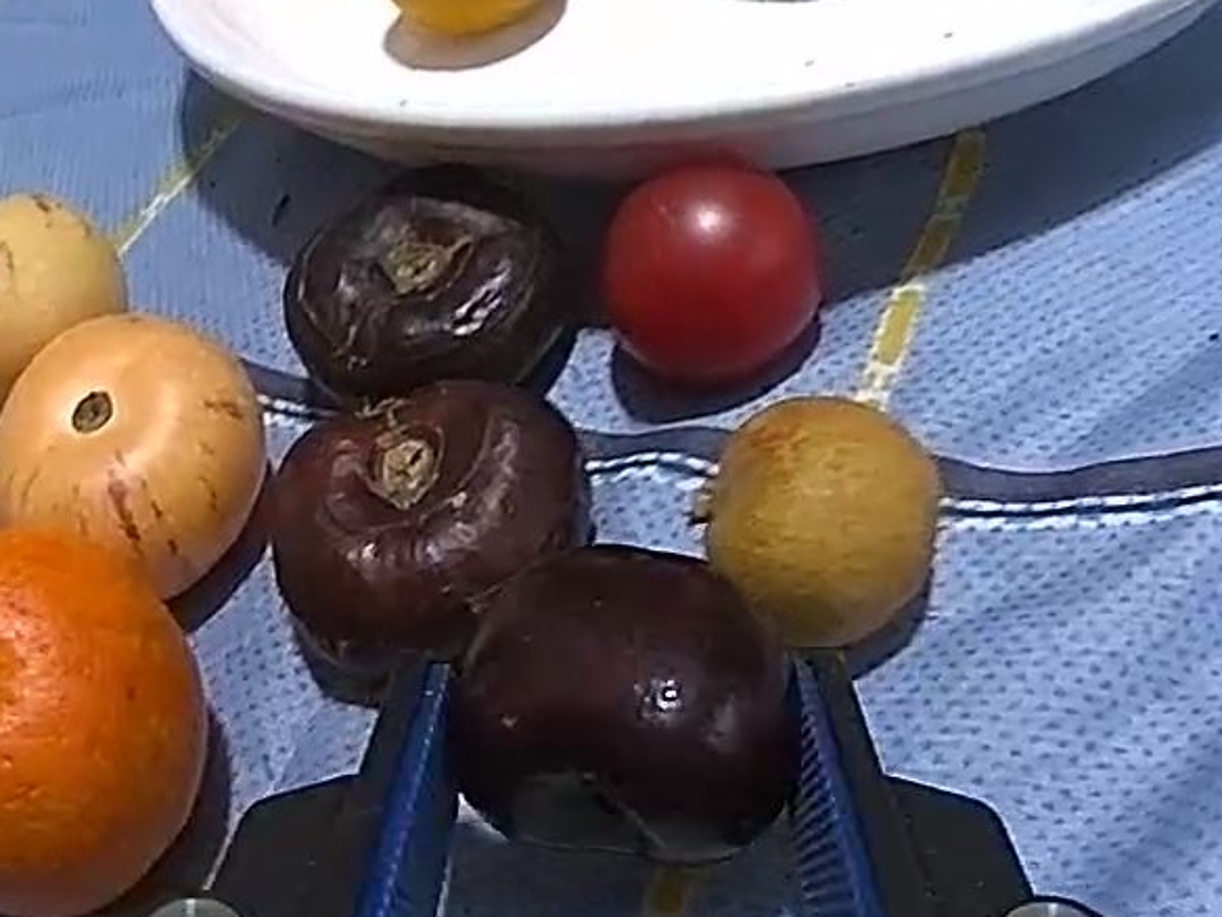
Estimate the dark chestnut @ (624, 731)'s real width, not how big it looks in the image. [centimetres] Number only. 3.1
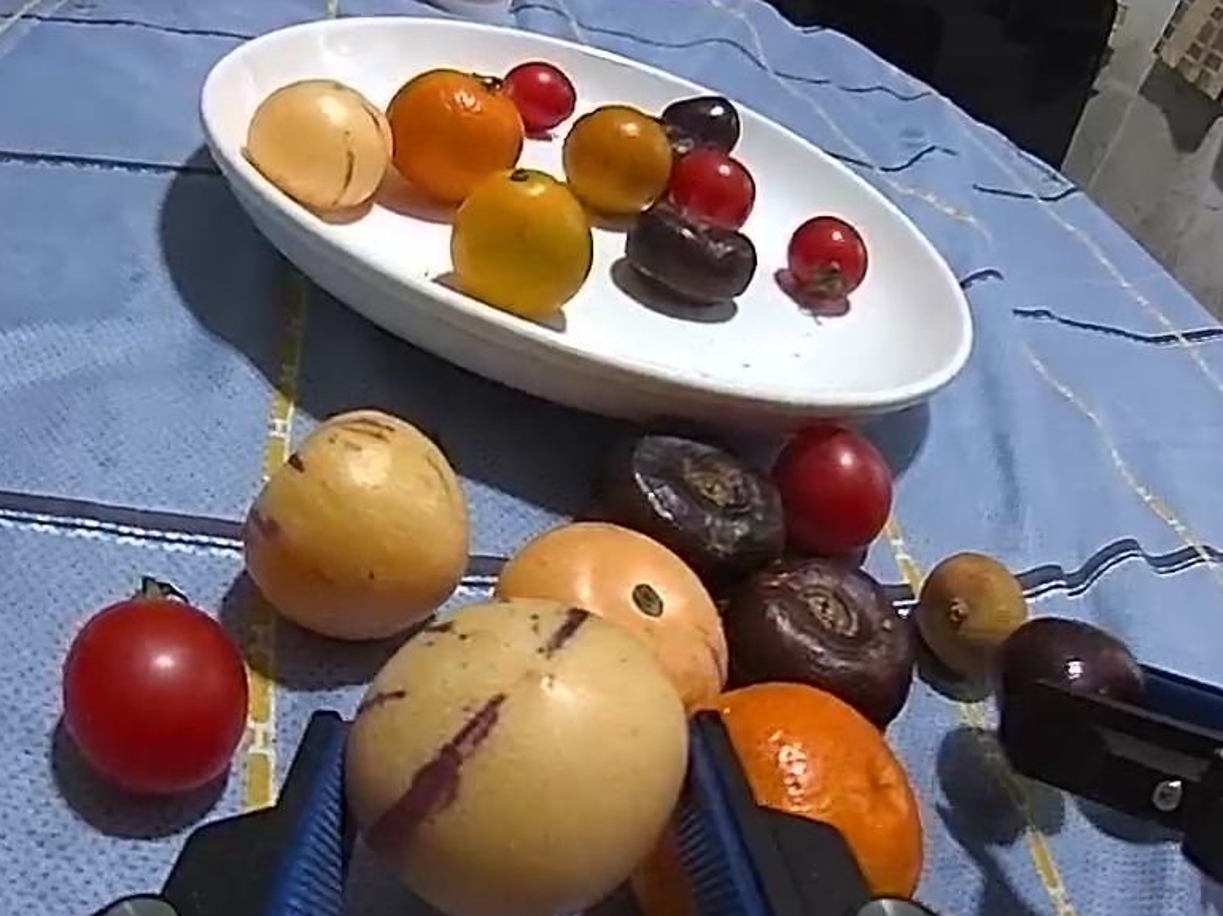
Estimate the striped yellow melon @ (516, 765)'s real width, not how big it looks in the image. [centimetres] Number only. 3.7
